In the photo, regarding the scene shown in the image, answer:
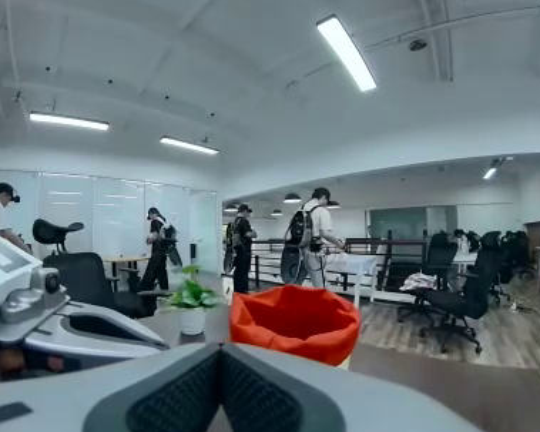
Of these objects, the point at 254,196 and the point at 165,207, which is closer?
the point at 165,207

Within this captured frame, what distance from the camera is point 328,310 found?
1.091ft

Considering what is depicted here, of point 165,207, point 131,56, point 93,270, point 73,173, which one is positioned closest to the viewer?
point 93,270

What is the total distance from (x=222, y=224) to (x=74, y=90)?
4.30 metres

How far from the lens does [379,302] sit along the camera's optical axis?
10.136 feet

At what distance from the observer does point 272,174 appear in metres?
4.82

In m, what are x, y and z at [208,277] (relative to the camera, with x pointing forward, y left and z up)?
(5.004, 1.499, -1.523)

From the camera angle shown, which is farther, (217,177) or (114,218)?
(217,177)

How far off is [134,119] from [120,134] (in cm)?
56.2

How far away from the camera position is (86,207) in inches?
125.35

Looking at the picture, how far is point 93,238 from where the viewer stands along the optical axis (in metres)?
3.21

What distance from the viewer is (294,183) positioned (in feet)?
14.69

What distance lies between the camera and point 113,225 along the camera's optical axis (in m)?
3.57

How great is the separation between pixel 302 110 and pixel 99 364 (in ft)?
15.55

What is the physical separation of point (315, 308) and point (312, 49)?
348.5 cm

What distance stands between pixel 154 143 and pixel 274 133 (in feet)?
9.07

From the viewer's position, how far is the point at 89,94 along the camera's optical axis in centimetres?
262.3

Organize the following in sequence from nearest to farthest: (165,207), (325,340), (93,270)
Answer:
(325,340) → (93,270) → (165,207)

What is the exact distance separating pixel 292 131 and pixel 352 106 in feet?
4.23

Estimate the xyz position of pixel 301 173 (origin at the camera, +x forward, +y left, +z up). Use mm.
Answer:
(4376, -638, 861)

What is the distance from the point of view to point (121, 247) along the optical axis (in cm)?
363.8

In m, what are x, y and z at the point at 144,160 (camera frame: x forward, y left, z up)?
(4.247, 2.758, 1.320)

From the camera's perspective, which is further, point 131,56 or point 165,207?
point 165,207
